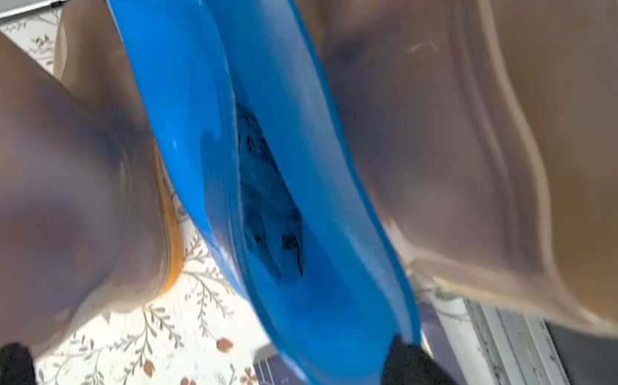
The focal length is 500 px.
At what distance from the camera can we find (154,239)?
0.338 m

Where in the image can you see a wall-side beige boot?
(527, 84)

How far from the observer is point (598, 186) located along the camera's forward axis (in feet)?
0.539

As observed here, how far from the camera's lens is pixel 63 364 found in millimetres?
375

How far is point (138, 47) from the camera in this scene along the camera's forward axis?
18.0 centimetres

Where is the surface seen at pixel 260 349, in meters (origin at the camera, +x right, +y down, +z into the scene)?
(-0.040, 0.103, 0.391)

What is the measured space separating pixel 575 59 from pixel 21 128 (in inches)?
8.32

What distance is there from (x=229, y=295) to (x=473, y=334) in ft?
0.567

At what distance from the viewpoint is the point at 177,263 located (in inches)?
15.04

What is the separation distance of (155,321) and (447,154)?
284mm

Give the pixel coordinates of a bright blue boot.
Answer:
[220, 116]

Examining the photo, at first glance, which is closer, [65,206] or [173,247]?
[65,206]

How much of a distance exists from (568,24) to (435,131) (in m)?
0.049

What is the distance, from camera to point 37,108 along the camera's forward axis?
0.220 metres

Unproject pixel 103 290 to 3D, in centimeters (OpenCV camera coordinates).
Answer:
(-11.7, 5.0, 27.8)

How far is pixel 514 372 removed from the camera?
0.424 meters

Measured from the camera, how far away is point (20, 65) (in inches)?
8.41

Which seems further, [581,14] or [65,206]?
[65,206]
